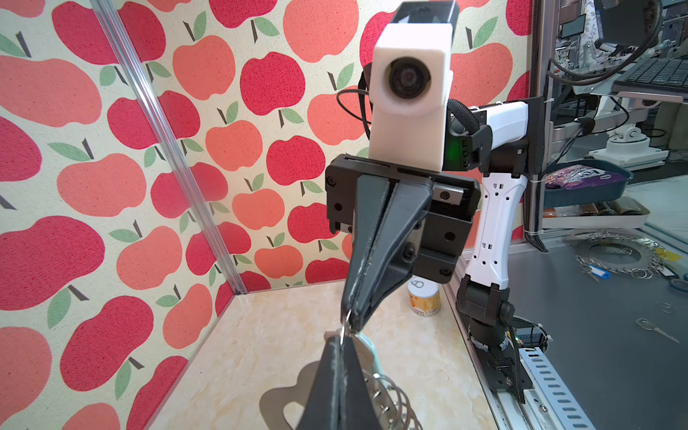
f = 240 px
Measured from the camera, pixel (531, 391) is 16.5 inches away.
From where the picture was taken, pixel (294, 143) is about 28.3 inches away.
The actual distance between pixel (463, 411) and pixel (364, 298) is close to 18.0 inches.
The camera's distance to pixel (364, 298) comes out to 4.8 inches.
